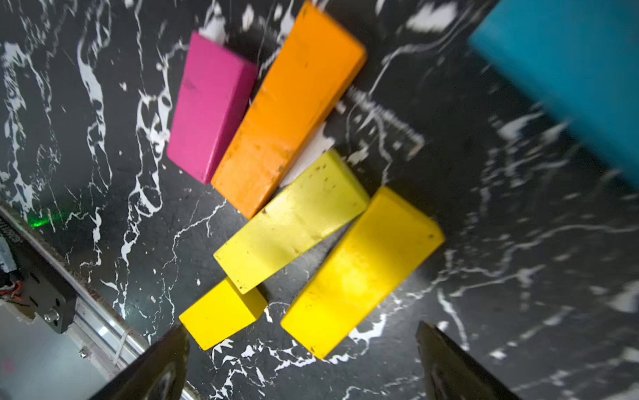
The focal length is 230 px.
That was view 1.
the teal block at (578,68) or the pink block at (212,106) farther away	pink block
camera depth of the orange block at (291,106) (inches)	3.9
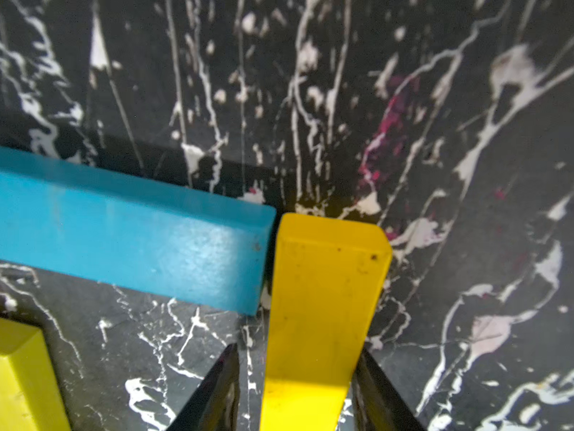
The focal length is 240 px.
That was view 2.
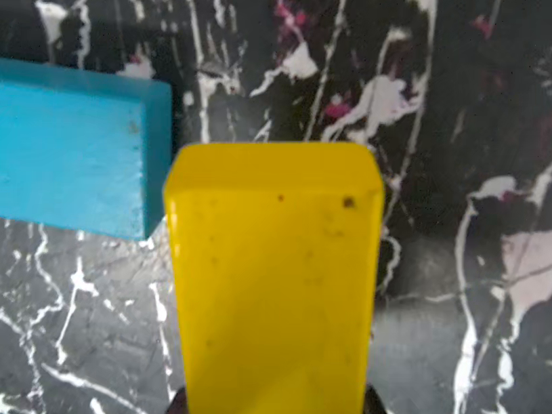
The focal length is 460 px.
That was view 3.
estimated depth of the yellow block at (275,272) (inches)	2.6
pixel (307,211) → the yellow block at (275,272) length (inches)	0.4
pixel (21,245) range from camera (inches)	4.7
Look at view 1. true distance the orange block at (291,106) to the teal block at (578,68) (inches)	3.6
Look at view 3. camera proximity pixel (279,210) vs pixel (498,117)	pixel (279,210)
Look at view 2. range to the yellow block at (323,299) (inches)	2.6
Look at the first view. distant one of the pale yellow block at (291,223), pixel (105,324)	pixel (105,324)
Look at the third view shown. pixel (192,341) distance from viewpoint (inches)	2.8
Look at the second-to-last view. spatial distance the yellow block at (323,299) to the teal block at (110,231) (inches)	2.4
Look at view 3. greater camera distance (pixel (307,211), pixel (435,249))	pixel (435,249)
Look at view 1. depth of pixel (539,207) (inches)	3.8
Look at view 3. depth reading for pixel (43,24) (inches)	3.7
